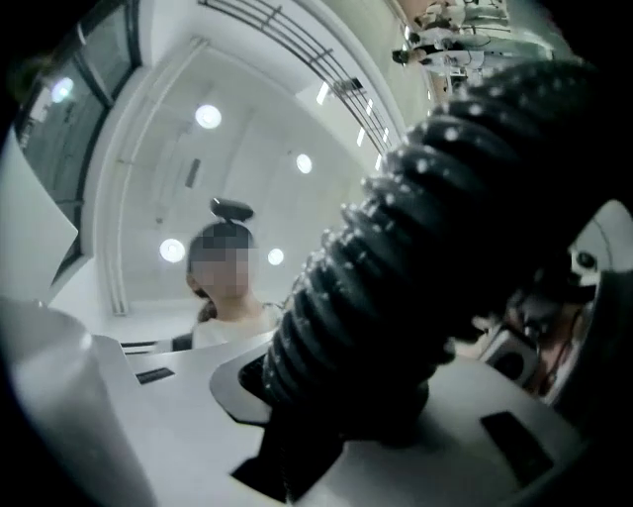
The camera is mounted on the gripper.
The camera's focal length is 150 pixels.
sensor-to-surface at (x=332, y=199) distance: 6.37 m
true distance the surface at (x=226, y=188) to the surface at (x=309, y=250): 4.04 m
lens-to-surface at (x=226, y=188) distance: 3.54 m
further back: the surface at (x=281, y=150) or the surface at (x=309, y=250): The surface at (x=309, y=250)
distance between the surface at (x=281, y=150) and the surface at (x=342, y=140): 2.32 m
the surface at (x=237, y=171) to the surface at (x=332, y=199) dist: 4.00 m
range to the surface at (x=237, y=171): 3.59 m
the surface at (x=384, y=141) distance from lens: 3.89 m
